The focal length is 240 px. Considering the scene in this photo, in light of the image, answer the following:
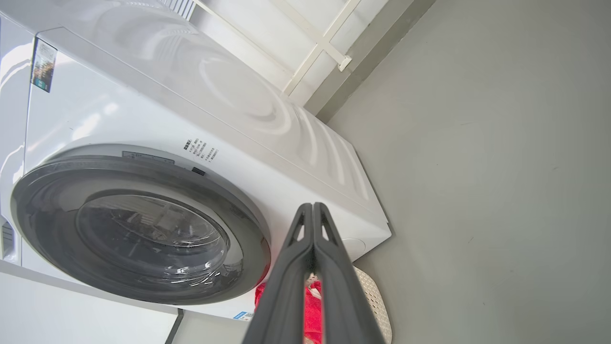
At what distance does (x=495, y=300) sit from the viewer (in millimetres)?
347

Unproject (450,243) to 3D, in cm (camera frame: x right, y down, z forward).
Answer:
(28.0, 14.1, 44.6)

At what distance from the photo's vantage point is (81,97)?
311 millimetres

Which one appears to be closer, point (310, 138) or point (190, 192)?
point (190, 192)

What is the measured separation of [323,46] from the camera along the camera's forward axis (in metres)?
1.08

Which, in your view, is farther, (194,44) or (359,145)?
(359,145)

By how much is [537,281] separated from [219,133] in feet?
1.70

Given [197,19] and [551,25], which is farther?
[197,19]

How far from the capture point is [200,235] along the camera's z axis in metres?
0.58

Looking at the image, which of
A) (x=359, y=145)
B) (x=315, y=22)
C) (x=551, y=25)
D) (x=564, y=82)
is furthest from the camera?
(x=315, y=22)

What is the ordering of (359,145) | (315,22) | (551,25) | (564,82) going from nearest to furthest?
(564,82) → (551,25) → (359,145) → (315,22)

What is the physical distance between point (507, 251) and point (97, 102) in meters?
0.66

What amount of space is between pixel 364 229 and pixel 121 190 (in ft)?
1.52

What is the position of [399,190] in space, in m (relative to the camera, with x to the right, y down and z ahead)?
(0.250, 0.053, 0.617)

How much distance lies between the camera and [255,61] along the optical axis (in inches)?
45.06

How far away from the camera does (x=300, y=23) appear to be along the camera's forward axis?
1.02 meters

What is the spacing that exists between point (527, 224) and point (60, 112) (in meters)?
0.72

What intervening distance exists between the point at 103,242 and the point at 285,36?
1.05 metres

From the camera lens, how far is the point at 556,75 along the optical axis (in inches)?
16.67

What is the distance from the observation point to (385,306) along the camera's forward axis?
1.632 feet

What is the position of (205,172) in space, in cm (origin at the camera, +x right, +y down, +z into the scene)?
(-16.8, 0.3, 39.5)

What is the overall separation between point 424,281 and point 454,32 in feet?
2.50

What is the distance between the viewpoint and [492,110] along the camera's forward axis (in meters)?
0.50
